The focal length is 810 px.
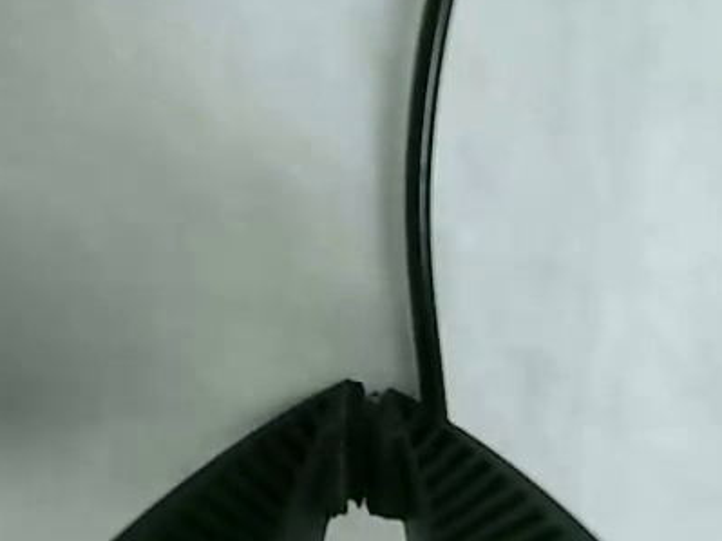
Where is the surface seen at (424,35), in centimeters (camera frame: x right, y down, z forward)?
(0.9, -3.2, 11.2)

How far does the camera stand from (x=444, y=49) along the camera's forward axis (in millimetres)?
114

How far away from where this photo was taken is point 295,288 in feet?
0.408

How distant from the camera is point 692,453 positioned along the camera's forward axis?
13.7cm

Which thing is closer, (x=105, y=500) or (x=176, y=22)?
(x=176, y=22)

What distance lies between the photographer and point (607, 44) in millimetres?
115

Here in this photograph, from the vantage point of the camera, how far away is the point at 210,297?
124 millimetres

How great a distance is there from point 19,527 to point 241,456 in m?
0.052

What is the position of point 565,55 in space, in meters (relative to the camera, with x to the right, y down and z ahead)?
(0.029, -0.030, 0.114)

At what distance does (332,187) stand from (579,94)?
0.038 m

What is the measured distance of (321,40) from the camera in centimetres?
11.3

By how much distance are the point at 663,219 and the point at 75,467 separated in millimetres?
102

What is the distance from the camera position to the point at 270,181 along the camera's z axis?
4.69 inches

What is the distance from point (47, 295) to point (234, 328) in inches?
1.09

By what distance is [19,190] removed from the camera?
121mm

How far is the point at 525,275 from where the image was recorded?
0.128 metres

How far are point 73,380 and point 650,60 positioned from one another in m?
0.099

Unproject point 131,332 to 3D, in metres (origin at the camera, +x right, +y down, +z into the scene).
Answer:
(-0.035, 0.009, 0.127)
